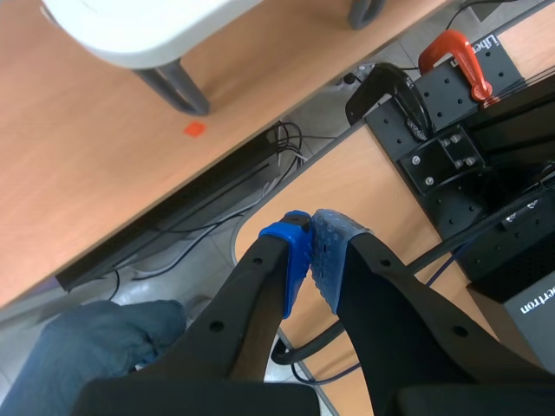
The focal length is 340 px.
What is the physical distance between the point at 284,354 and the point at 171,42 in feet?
1.205

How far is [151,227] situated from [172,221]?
4.3 cm

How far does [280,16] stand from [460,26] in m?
0.943

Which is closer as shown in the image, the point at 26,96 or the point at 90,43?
the point at 90,43

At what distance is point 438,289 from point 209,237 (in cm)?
87.0

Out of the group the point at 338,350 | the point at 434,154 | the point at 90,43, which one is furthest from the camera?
the point at 338,350

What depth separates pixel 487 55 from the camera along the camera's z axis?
417 mm

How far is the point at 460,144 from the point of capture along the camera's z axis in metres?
0.381

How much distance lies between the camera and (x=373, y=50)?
442 millimetres

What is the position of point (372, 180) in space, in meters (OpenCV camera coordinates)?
(0.118, -0.043, 0.437)

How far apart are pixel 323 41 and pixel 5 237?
0.501 m

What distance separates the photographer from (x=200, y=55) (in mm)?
446

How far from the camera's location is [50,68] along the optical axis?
0.452 m

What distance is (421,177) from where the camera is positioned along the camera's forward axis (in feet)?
1.379

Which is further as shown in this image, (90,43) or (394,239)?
(394,239)

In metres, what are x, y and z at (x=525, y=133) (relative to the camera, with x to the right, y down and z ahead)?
(0.210, -0.070, 0.290)

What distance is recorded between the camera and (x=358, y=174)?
437 mm

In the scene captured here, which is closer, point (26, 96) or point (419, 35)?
point (26, 96)

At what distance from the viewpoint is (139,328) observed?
0.800 metres

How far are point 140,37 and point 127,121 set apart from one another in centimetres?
25.1

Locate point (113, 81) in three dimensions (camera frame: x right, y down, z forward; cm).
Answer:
(-22.3, -17.7, 45.0)

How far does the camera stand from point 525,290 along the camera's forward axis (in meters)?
0.370

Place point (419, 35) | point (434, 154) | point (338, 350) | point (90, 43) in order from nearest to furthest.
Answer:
point (90, 43) < point (434, 154) < point (338, 350) < point (419, 35)
